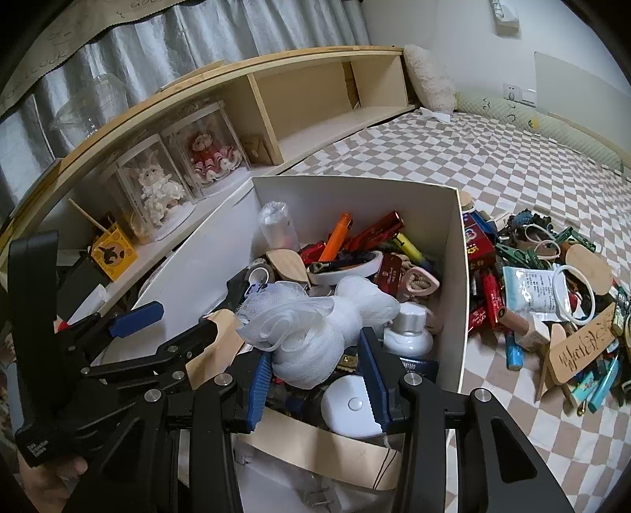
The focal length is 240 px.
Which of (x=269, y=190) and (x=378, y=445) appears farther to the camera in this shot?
(x=269, y=190)

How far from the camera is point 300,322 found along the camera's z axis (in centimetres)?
10.1

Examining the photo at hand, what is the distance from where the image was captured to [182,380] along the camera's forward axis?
0.097m

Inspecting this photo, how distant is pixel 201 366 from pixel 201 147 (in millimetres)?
557

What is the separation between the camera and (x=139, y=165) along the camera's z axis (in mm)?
393

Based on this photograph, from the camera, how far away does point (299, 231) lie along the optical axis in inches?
13.48

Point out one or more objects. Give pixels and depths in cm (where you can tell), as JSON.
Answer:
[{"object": "checkered bedspread", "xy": [492, 157], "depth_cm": 47.8}, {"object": "white mesh bath puff", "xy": [311, 332]}, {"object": "white cardboard box", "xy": [453, 275]}]

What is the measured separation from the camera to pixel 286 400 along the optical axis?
0.174 meters

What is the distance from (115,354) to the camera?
0.159 meters

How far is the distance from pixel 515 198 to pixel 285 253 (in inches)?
18.33

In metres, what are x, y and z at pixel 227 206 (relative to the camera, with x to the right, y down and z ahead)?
(-0.110, -0.081, 0.275)

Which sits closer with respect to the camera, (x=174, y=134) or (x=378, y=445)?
(x=378, y=445)

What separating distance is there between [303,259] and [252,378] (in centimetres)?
22.8

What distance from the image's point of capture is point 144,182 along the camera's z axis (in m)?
0.414

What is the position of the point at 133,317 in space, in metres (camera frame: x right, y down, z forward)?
(-0.157, 0.039, 0.162)

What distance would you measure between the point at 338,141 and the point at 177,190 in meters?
0.462

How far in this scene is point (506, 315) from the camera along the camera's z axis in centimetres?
17.8

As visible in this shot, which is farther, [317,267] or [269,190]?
[269,190]
